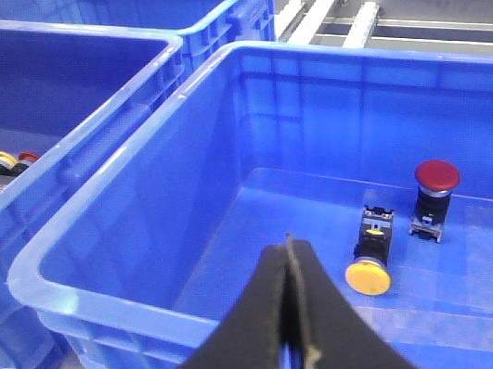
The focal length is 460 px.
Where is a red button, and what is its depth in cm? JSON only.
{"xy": [434, 174], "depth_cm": 41.2}
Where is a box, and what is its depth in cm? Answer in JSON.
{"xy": [284, 137], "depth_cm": 51.3}
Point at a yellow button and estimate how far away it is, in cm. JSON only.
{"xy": [367, 276], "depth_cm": 39.6}
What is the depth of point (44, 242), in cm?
25.5
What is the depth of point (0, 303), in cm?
29.7
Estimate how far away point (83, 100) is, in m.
0.575
